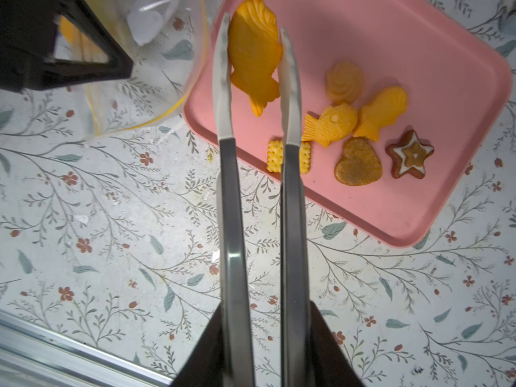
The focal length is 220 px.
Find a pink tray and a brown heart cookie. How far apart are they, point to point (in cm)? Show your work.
Pink tray: pixel (409, 46), depth ≈ 23.3 cm
Brown heart cookie: pixel (358, 170), depth ≈ 23.7 cm
Difference across the image ≈ 13.5 cm
Depth difference = 23.7 - 23.3 = 0.4 cm
Straight-line distance = √(difference across the image² + depth difference²) = √(13.5² + 0.4²) = 13.5 cm
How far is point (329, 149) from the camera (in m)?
0.246
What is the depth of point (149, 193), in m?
0.248
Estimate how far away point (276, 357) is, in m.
0.281
